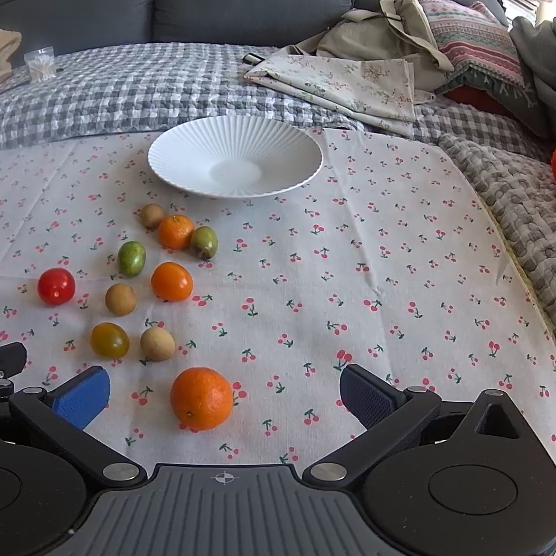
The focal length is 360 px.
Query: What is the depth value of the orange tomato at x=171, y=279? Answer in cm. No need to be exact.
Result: 30 cm.
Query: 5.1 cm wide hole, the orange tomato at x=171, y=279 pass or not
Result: Yes.
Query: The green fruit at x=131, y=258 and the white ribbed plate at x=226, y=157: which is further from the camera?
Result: The white ribbed plate.
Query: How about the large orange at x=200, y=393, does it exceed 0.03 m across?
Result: Yes.
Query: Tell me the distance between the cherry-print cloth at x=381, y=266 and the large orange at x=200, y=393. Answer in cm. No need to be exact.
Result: 23 cm.
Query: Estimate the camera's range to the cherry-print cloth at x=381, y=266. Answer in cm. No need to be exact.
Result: 34 cm.
